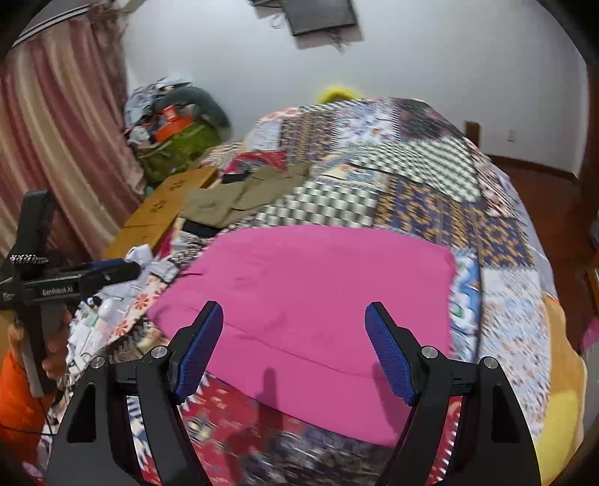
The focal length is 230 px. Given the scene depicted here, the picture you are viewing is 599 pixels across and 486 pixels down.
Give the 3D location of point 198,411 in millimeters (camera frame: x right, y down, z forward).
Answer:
(-76, 131, 140)

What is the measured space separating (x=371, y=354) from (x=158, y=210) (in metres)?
0.832

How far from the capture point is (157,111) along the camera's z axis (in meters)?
1.344

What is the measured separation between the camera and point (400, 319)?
0.623ft

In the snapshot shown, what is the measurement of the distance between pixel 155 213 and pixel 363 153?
716 millimetres

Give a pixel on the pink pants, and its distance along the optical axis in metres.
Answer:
(307, 292), 0.226 metres

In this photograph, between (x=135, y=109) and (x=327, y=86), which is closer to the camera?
(x=327, y=86)

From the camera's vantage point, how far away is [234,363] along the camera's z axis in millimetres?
177

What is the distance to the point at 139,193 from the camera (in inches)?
58.98

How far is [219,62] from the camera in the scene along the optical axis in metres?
1.197

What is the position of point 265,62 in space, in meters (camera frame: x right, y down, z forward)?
(-0.180, -1.231, 1.159)

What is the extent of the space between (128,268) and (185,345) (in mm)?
154

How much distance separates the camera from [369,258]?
24.4 cm

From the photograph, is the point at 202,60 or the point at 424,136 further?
the point at 202,60

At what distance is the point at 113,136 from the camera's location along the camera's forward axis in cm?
129.7

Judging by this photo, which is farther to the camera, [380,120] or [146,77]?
[146,77]

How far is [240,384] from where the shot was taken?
0.161 metres

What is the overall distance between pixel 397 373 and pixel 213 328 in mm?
81

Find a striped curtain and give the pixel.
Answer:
(56, 142)
